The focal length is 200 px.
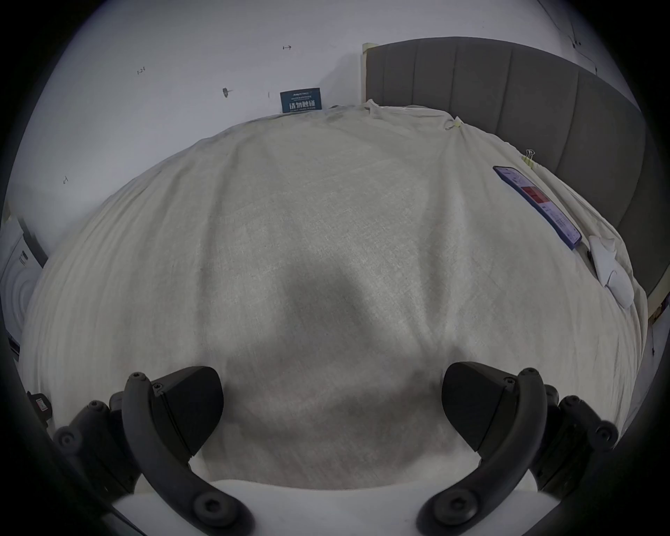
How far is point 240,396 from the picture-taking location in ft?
0.230

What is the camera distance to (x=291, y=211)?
0.144 meters

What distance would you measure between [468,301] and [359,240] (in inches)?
2.94

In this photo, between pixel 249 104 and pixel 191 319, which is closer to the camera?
pixel 191 319

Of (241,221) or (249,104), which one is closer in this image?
(241,221)

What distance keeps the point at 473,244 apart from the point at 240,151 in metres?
0.352

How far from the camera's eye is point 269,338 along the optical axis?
0.285 feet

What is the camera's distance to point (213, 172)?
222 mm

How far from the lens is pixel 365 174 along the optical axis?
17.8 cm

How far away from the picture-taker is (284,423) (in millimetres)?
63

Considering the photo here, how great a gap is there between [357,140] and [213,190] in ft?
0.688

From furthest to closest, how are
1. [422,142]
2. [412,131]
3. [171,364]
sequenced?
[412,131] → [422,142] → [171,364]

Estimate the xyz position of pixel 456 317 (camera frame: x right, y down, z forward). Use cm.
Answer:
(6.3, 2.5, 8.8)

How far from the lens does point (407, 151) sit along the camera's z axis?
0.221 metres

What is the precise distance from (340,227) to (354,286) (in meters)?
0.047

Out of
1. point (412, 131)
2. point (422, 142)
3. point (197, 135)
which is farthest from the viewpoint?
point (197, 135)

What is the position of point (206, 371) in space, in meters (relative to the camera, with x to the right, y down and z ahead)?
(-0.053, 0.043, 0.064)

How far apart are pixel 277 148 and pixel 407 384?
1.028ft

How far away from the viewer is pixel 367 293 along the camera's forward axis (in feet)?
0.327

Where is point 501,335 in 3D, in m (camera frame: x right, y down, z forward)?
(0.091, 0.036, 0.079)

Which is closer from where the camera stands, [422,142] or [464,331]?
[464,331]

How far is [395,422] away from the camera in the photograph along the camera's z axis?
0.206 feet

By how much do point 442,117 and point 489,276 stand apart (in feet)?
1.556
